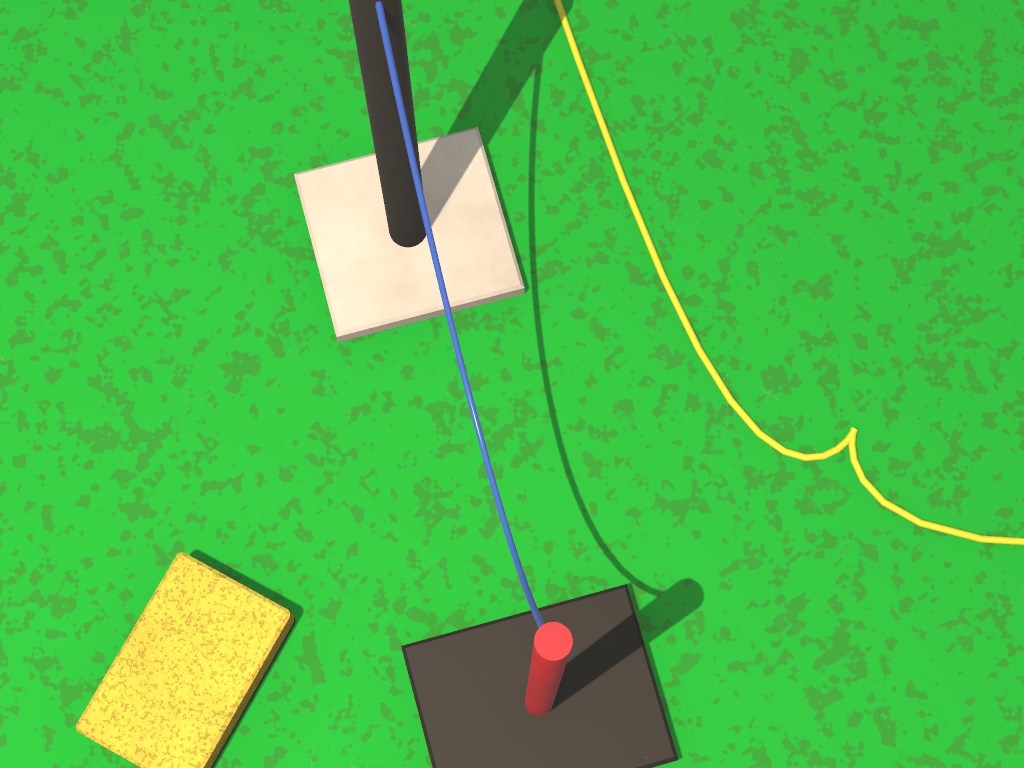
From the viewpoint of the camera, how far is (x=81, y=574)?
100.9 cm

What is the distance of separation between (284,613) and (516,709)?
5.27 inches

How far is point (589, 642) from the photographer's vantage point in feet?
3.23

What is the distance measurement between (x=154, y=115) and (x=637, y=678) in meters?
0.43

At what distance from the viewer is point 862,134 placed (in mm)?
1078

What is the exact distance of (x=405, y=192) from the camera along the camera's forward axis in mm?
958

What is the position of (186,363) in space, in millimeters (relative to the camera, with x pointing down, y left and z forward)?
(-12, 185, 1040)

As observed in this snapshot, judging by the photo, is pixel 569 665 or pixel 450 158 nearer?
pixel 569 665

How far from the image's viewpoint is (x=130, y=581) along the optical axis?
3.307 feet

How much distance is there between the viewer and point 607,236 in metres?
1.06

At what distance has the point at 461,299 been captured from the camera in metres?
1.03

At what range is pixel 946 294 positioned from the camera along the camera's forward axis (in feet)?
3.46

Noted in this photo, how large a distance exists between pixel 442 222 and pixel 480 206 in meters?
0.02

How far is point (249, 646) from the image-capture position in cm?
96.9

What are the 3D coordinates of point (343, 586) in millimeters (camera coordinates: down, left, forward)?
(112, 93, 1008)

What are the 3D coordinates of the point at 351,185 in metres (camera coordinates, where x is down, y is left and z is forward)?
(-0.114, 0.092, 1.052)

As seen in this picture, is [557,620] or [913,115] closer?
[557,620]

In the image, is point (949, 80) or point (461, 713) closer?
point (461, 713)

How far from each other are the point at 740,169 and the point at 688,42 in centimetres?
8.6

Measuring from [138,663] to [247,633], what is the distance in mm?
59

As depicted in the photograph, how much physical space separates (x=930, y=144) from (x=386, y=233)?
0.32 metres
